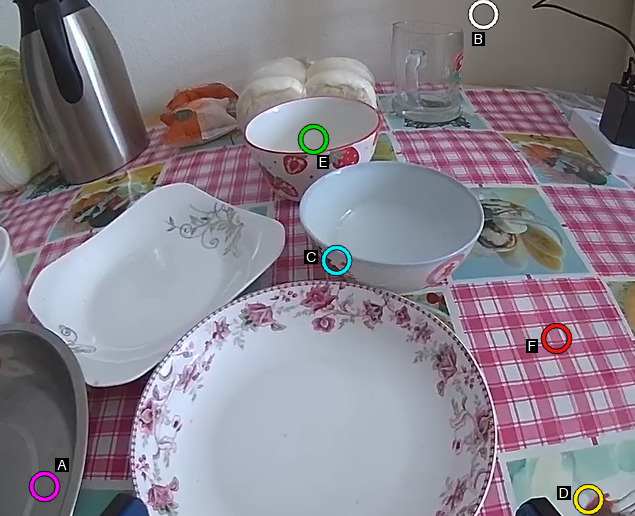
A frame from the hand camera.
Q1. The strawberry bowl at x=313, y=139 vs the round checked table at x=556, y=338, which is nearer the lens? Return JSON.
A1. {"answer": "round checked table"}

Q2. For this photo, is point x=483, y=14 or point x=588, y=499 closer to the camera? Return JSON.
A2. {"answer": "point x=588, y=499"}

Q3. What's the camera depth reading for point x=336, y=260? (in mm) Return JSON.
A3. {"answer_mm": 247}

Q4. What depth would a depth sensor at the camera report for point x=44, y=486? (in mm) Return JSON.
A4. {"answer_mm": 200}

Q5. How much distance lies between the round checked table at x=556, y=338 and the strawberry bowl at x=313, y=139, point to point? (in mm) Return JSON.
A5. {"answer_mm": 281}

